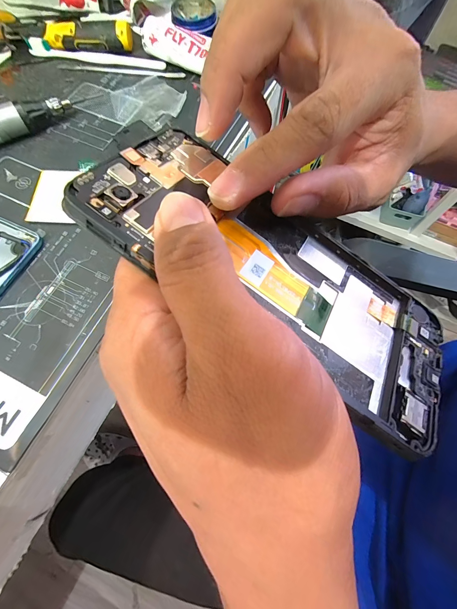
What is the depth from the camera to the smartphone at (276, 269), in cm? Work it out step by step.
Edge pixels: (66, 184), (435, 447)
True size across the line of sight ≈ 19.6 cm
Size in the image = √((435 − 66)² + (447 − 184)²) = 453 px
Focal length ≈ 280 px
Depth = focal length × true size ÷ size in the image = 280 × 19.6 ÷ 453 = 12.1 cm
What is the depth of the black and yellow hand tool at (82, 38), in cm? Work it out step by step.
Edge pixels: (42, 36), (132, 36)
True size across the line of sight ≈ 11.7 cm
Size in the image = 132 − 42 = 90 px
Depth = focal length × true size ÷ size in the image = 280 × 11.7 ÷ 90 = 36.4 cm
